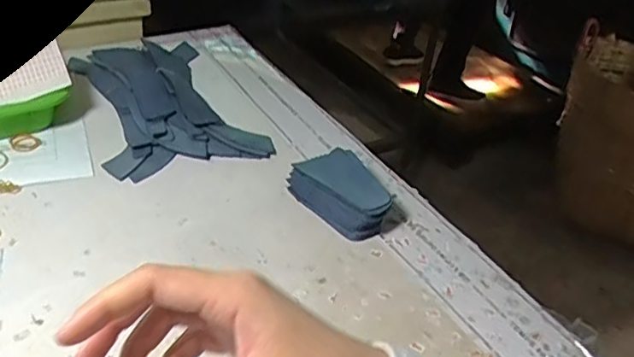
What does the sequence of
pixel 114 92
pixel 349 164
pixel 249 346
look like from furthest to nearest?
1. pixel 114 92
2. pixel 349 164
3. pixel 249 346

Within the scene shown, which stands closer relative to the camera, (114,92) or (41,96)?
(41,96)

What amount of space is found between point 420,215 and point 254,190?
0.515 ft

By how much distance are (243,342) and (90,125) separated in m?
0.447

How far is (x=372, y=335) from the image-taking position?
0.454 metres

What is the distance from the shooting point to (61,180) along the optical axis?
559 millimetres

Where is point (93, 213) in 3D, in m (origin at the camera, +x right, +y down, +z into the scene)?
(-0.195, 0.030, 0.529)

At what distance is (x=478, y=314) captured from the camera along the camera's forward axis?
467 millimetres

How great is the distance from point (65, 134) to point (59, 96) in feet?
0.124

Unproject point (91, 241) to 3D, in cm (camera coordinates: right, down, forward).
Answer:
(-18.6, 5.2, 50.1)

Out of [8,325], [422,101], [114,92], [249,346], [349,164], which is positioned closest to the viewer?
[249,346]

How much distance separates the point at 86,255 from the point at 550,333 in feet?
1.206

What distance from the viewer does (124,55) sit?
2.249 ft

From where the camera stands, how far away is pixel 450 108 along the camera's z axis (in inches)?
91.07

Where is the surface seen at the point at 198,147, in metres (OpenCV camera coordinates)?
(-0.119, -0.031, 0.610)

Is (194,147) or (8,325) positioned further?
(194,147)

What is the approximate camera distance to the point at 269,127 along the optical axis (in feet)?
2.169

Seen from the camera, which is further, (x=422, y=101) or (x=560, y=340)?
(x=422, y=101)

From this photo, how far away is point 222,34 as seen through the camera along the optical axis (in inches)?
32.91

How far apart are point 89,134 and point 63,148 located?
0.033m

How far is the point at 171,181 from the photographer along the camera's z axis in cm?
57.7

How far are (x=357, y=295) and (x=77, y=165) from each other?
0.978 ft

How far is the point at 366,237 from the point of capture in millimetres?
527
